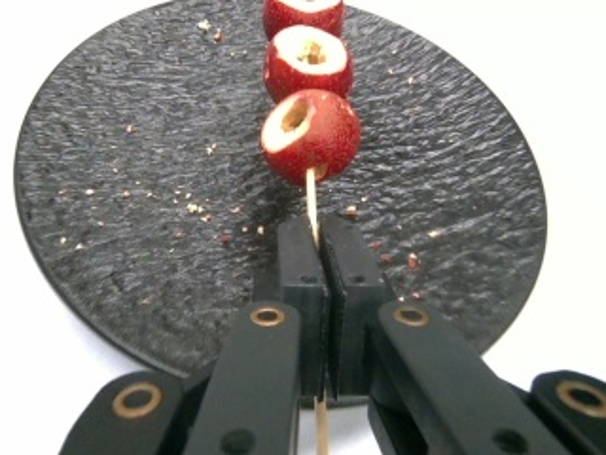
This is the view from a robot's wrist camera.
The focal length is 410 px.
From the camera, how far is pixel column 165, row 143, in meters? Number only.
0.166
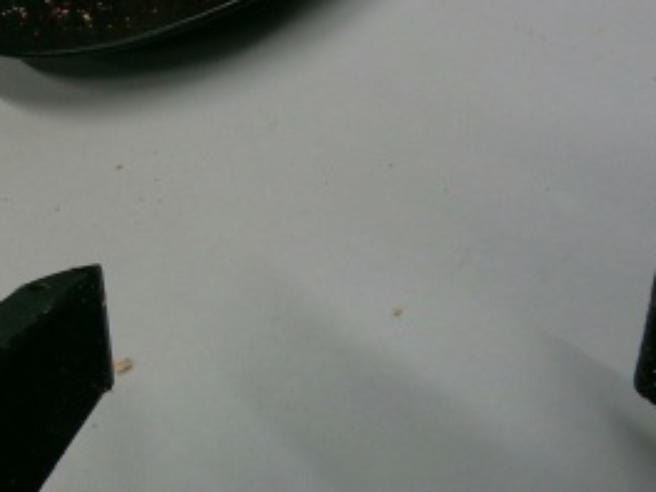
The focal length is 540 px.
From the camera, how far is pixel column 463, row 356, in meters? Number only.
0.119
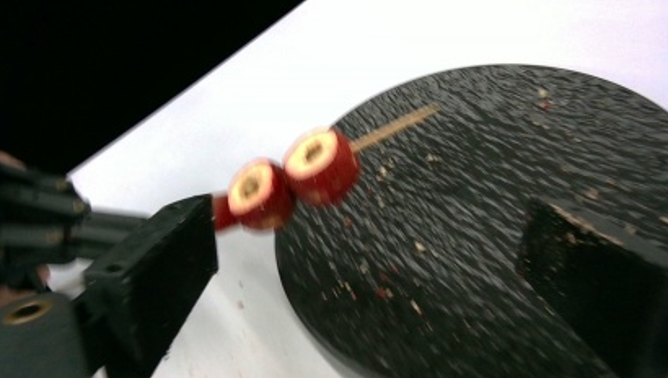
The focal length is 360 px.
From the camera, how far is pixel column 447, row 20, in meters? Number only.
0.342
